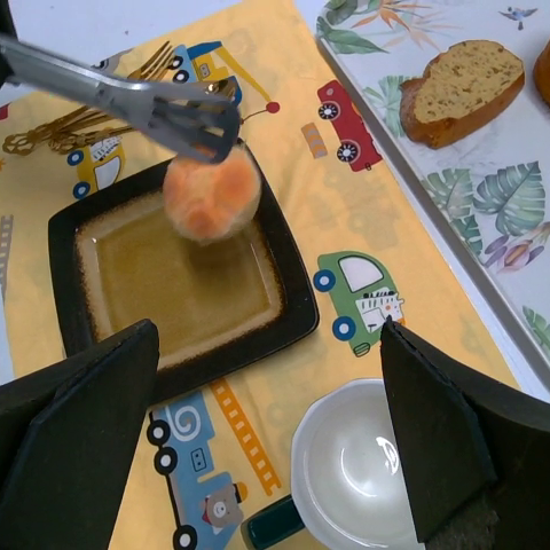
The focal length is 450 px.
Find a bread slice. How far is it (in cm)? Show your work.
Pixel: (472, 80)
Endpoints: (403, 129), (513, 55)
Size in the image = √((513 − 403)² + (129 − 55)²) = 133 px
Real size ≈ 10.9 cm
Depth = focal length × real size / size in the image = 450 × 10.9 / 133 = 36.9 cm
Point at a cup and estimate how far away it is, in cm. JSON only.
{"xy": [347, 481], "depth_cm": 22.6}
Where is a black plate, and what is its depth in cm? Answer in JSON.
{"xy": [296, 321], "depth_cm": 33.2}
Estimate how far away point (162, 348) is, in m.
0.358
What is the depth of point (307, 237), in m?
0.380
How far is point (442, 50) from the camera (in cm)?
42.0
